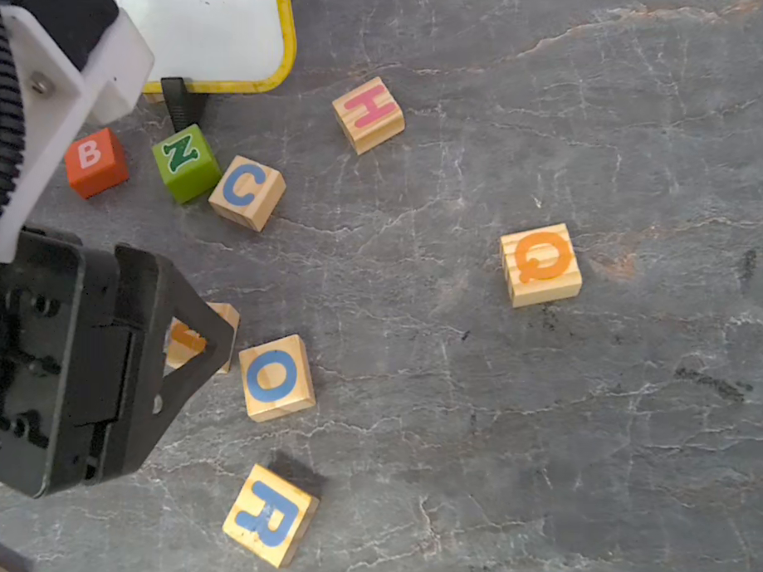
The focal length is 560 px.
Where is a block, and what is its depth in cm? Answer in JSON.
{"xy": [268, 520], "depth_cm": 23.4}
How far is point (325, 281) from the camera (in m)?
0.287
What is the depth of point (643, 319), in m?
0.250
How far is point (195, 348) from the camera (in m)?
0.222
